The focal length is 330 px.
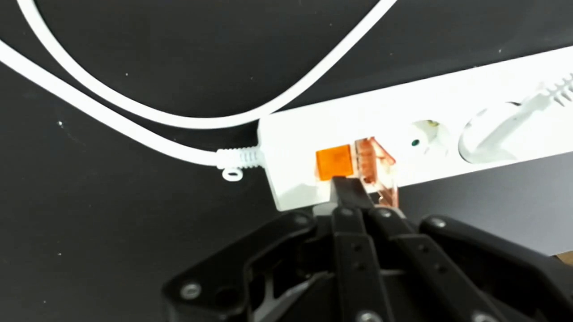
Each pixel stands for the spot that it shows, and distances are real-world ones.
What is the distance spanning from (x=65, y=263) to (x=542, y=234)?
0.401 m

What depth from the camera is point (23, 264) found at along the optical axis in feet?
0.850

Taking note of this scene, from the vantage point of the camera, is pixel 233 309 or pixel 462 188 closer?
pixel 233 309

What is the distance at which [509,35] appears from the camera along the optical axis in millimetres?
192

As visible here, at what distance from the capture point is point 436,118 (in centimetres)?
17.5

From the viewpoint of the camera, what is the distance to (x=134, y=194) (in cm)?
23.1

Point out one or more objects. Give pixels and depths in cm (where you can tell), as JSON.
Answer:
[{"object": "white plug", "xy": [497, 130], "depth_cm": 16.8}, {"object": "clear orange cover", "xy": [368, 163]}]

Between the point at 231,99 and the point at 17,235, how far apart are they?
19.6 cm

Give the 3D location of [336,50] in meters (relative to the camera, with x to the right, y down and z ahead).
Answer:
(0.028, -0.064, 0.186)

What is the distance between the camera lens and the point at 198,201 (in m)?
0.239

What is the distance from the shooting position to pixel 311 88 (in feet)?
0.654

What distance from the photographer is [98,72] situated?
185 mm

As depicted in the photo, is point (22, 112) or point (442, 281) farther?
point (22, 112)

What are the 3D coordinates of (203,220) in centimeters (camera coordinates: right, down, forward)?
(-6.4, 4.4, 24.9)

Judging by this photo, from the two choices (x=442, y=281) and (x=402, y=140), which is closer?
(x=442, y=281)

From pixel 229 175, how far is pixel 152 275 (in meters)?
0.130

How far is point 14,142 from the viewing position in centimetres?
20.4
